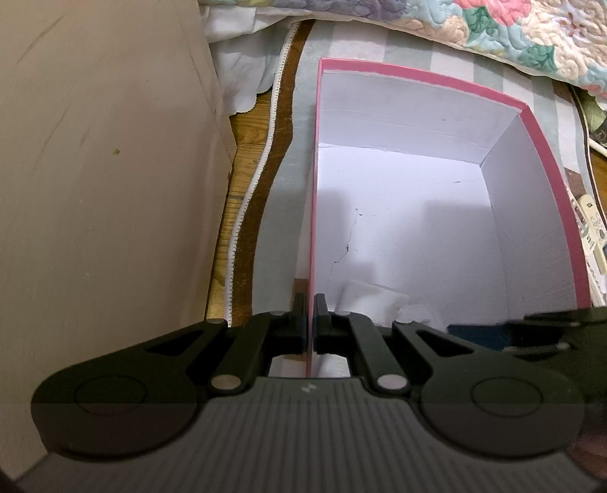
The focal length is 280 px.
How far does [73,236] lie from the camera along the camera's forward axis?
3.22 inches

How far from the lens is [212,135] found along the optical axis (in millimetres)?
216

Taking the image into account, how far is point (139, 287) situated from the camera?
5.27 inches

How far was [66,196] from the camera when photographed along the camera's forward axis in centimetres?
7.6

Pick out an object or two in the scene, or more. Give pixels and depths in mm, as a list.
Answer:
- beige panel (102, 182): 96 mm
- flowered quilt (493, 34): 220 mm

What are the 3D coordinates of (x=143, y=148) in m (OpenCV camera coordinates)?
(-0.083, -0.046, 0.125)

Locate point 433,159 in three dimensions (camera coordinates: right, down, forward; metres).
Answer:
(0.141, -0.086, 0.283)

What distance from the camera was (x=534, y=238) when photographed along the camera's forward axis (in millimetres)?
194

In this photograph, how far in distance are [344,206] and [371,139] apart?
0.255 ft

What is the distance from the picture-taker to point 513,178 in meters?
0.225

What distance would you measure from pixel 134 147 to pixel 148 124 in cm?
1.7

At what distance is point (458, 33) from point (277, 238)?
1.021ft

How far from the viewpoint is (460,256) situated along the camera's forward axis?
246 mm

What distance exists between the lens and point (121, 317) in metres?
0.116

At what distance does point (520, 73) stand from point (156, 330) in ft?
1.799

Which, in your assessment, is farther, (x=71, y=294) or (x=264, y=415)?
(x=71, y=294)

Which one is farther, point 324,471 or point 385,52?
point 385,52

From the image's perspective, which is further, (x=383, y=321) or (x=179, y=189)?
(x=383, y=321)
